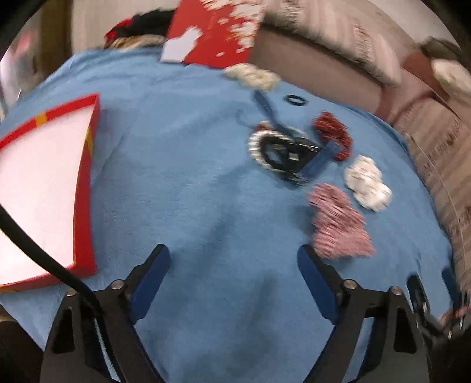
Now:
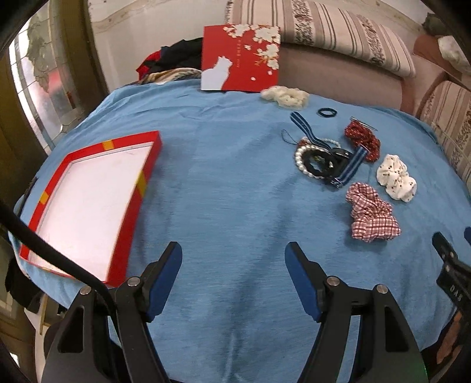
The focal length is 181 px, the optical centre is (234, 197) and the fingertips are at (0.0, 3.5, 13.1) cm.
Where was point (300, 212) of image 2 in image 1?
[245, 214]
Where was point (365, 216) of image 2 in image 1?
[331, 228]
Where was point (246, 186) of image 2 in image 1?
[183, 172]
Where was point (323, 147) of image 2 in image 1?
[284, 135]
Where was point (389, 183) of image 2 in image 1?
[359, 188]
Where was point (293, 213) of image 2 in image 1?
[235, 214]
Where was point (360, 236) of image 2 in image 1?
[323, 253]
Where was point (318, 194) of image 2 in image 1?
[272, 190]
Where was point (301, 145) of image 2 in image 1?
[258, 130]
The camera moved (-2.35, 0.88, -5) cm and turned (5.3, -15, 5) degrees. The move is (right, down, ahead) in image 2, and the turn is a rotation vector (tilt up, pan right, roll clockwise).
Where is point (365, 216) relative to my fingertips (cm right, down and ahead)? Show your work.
In image 1: (331, 228)
Lens distortion: too large to triangulate
Depth by eye ≈ 16.6 cm
Right of the camera ≈ 14.9 cm
Down from the camera ≈ 2.3 cm
Offset = (right, down, depth) - fingertips = (14.9, 2.3, 16.6) - (0.0, 3.5, 13.1) = (14.9, -1.2, 3.5) cm
Would the fingertips close on that exact spot? no
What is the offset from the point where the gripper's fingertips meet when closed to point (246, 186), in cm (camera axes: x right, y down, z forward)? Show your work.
In image 1: (183, 172)
Lens distortion: too large to triangulate
Depth by eye ≈ 23.6 cm
Right of the camera = (x - centre x) · depth / focal length = (246 - 234) · 23.6 / 181 = 1.6 cm
Down from the camera = (y - centre y) · depth / focal length = (186 - 197) · 23.6 / 181 = -1.4 cm
Offset = (right, down, depth) - fingertips = (1.6, -1.4, 23.6) - (0.0, 3.5, 13.1) = (1.6, -4.9, 10.5) cm
Would the fingertips close on that exact spot? no
